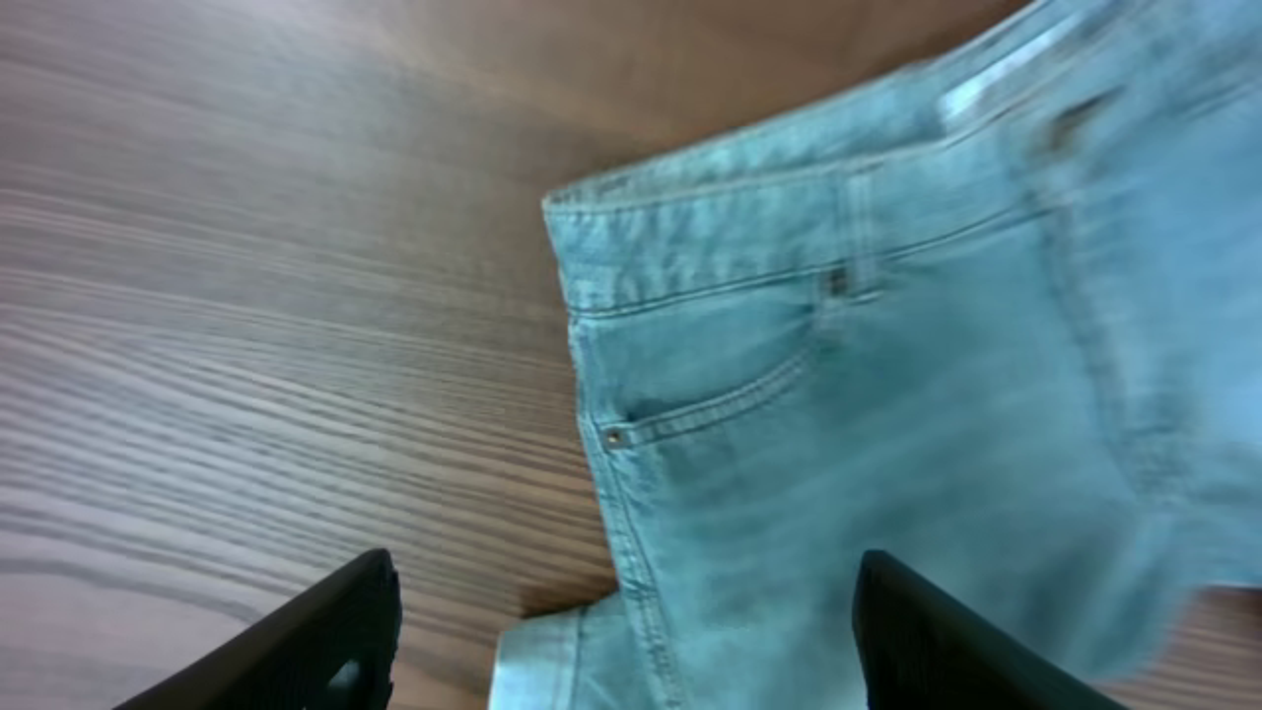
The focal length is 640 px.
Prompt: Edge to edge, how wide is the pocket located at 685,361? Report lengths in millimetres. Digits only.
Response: 55

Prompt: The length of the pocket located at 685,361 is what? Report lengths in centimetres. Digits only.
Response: 10.0

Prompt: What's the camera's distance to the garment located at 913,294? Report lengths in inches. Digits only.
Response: 10.3

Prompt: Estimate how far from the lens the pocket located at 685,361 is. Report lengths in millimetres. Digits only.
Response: 262

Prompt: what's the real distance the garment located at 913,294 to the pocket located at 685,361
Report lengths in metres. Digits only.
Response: 0.098

